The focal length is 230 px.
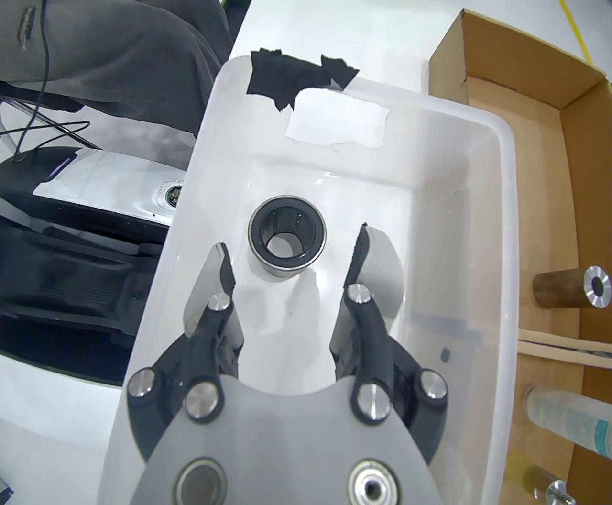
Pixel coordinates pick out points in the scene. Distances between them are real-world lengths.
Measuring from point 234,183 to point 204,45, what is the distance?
0.385m

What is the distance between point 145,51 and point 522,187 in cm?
58.3

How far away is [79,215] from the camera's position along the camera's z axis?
45.8cm

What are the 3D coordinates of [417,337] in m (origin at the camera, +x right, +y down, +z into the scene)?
(0.101, 0.081, 0.191)

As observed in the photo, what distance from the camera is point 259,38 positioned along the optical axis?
26.8cm

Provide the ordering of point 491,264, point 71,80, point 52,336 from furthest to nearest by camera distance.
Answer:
point 52,336
point 71,80
point 491,264

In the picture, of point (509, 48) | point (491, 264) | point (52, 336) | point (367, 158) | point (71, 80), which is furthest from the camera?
point (52, 336)

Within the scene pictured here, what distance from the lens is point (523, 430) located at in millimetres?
193

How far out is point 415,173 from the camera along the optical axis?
214 mm

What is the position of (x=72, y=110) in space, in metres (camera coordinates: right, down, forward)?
(-0.438, -0.256, 0.405)

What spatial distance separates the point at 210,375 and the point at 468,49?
1.286 feet

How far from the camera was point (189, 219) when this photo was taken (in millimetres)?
119

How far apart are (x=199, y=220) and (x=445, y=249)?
0.605 ft

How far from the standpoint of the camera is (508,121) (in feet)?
0.865

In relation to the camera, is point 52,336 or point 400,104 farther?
point 52,336

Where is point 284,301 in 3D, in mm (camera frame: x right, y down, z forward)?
(-14, 53, 208)

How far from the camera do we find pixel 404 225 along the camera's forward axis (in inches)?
9.06

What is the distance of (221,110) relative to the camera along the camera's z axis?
13.5 cm

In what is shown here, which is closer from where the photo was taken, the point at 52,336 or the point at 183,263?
the point at 183,263

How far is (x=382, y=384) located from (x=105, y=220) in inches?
23.43

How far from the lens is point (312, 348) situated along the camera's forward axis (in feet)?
0.662

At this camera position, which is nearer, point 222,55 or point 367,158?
point 367,158

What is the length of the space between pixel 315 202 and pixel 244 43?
221 millimetres
